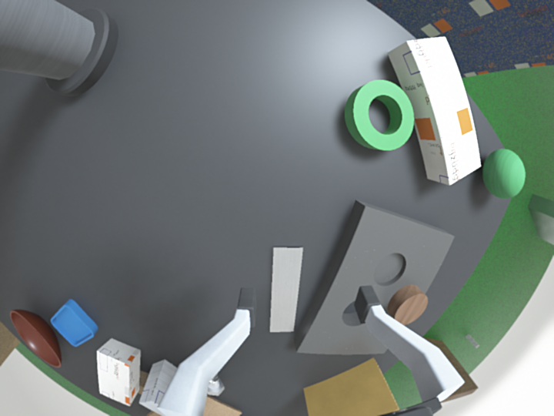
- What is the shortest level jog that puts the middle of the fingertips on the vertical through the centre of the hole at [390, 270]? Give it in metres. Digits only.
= 0.099
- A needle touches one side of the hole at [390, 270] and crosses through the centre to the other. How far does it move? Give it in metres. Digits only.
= 0.036
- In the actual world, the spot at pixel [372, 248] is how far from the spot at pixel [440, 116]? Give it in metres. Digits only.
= 0.125
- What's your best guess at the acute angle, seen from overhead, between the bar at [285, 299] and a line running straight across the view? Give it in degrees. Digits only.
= 87
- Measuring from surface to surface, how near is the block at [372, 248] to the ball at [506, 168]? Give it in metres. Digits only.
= 0.072
